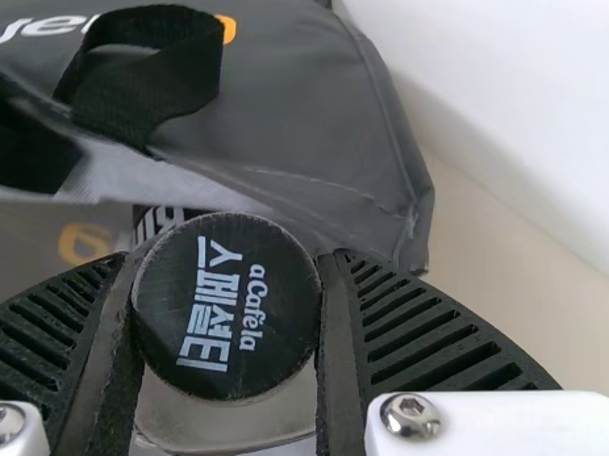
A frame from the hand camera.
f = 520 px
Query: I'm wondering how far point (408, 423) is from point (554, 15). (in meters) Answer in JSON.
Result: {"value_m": 0.317}
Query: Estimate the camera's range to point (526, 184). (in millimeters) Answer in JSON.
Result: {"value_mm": 394}
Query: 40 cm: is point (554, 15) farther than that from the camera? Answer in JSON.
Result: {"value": false}
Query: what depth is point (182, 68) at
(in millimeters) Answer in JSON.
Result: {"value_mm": 183}
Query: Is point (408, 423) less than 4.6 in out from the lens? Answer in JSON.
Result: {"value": true}
